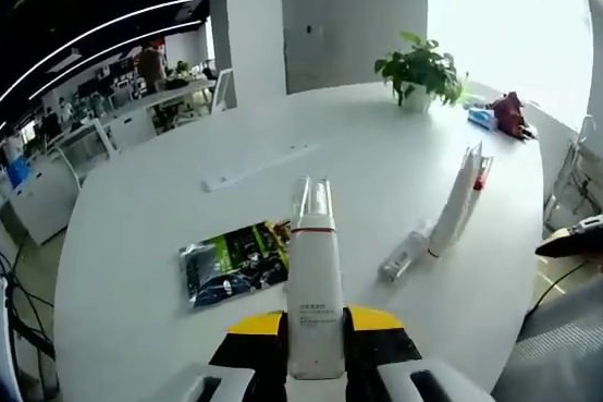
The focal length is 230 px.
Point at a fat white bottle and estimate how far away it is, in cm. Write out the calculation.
Pixel: (314, 285)
Edges: (289, 279), (340, 277)
Size in pixels = sqrt((340 - 289)**2 + (279 - 277)**2) = 51 px
Physical size ~ 2.5 cm
Distance = focal length * physical size / size in pixels = 230 * 2.5 / 51 = 11.3 cm
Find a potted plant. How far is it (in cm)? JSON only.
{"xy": [422, 73], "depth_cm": 71.8}
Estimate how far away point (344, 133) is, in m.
0.660
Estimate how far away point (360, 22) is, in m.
2.095
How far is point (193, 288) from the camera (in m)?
0.273
